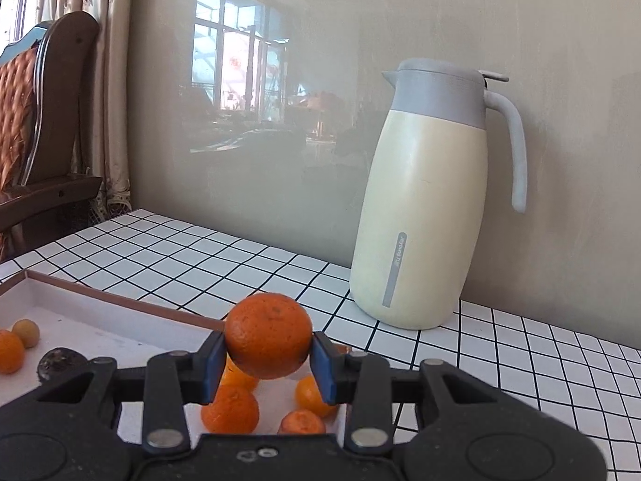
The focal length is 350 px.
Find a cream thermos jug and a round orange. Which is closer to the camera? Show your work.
Cream thermos jug: pixel (422, 206), depth ≈ 30.1 cm
Round orange: pixel (267, 328), depth ≈ 13.7 cm
Compare the depths: 13.7 < 30.1
Answer: round orange
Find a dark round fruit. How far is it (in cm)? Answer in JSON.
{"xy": [61, 358], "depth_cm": 22.7}
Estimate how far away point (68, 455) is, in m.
0.05
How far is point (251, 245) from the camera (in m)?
0.52
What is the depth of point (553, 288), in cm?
36.6
